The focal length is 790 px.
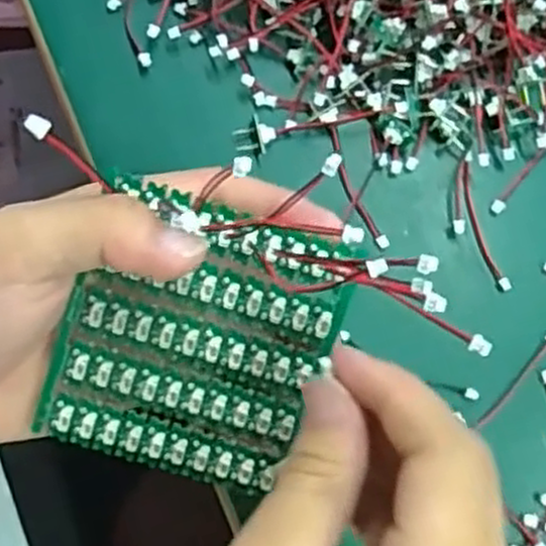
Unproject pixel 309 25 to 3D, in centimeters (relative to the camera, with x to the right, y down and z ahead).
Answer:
(1.5, -10.0, 31.6)

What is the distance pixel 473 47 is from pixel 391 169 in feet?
0.191

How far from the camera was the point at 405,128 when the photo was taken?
1.023 feet

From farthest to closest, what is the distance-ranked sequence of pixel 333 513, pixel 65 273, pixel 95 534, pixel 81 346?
pixel 95 534 → pixel 81 346 → pixel 65 273 → pixel 333 513

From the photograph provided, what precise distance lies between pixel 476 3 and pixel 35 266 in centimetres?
19.4

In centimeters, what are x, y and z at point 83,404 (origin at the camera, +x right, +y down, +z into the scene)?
(-6.0, 4.2, 25.0)

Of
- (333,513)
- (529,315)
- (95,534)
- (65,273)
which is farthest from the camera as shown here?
(95,534)

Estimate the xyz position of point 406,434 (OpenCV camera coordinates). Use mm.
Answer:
(32, 39, 190)

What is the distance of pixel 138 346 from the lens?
245 mm

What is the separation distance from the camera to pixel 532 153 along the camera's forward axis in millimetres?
320

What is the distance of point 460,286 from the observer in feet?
1.022

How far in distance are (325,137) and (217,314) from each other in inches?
4.25

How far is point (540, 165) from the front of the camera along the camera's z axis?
323 millimetres

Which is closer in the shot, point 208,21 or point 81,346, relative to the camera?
point 81,346

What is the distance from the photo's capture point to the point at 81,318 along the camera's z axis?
0.242m

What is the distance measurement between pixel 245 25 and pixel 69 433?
0.571 feet

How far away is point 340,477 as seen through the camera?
19.9 cm

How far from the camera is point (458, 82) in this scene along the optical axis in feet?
1.037

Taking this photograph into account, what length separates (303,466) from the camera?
202 mm

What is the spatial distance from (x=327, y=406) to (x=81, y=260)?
0.077 metres

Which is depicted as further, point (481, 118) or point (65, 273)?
point (481, 118)

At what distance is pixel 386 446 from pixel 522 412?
0.375ft

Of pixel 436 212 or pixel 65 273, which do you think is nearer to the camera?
pixel 65 273
